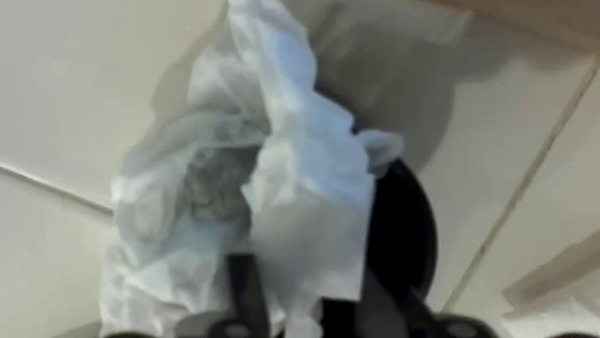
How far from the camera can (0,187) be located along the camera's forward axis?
0.236m

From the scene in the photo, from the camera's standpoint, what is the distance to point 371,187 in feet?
0.491

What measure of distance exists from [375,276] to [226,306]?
0.036 m

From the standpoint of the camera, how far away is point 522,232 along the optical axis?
0.252 m

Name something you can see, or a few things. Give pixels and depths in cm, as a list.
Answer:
- crumpled white tissue [308,189]: 14.5 cm
- black cup [408,231]: 18.3 cm

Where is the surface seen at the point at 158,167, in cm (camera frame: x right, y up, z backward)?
(-3.6, 0.1, -17.3)

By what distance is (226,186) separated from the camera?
0.571 ft

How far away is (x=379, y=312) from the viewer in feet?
0.515

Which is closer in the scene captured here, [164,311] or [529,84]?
[164,311]

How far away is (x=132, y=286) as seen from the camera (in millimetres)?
175

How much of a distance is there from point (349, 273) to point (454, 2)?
0.262 ft

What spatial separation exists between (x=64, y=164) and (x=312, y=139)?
0.122 m

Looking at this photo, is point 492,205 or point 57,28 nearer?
point 57,28

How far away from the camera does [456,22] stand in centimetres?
19.9

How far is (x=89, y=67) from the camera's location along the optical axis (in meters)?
0.226

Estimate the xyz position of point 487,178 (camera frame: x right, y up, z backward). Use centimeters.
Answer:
(6.2, -0.4, -24.6)

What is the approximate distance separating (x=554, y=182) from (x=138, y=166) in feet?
0.471

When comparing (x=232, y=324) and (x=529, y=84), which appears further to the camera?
(x=529, y=84)
